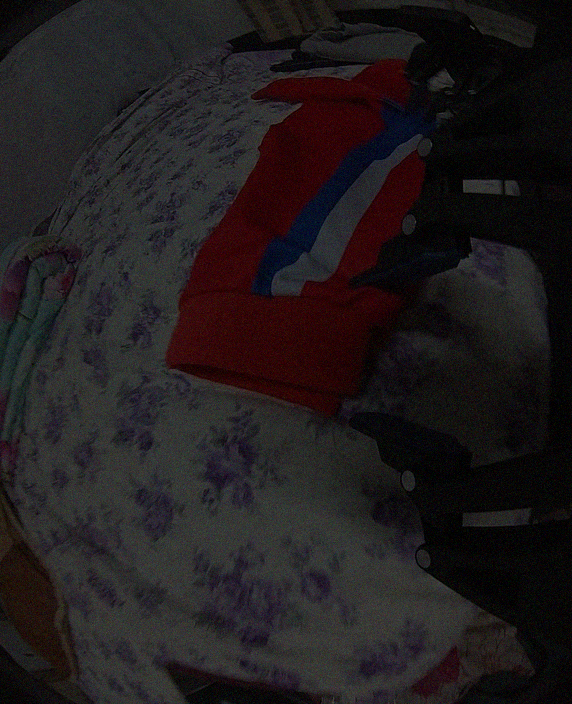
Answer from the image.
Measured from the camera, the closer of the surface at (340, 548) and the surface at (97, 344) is the surface at (340, 548).
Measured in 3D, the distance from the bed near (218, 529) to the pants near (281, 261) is 15.4 centimetres.
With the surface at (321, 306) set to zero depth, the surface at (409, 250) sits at -3.7 centimetres.
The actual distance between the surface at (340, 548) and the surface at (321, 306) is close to 11.7 centimetres.
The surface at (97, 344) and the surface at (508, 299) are 35.3 centimetres apart.
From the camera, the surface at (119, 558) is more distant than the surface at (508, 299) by 3.0 centimetres.
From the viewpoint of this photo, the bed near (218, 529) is 13.6 centimetres away.
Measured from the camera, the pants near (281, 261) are 12.5 centimetres away.
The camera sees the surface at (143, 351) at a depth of 20.9 centimetres.
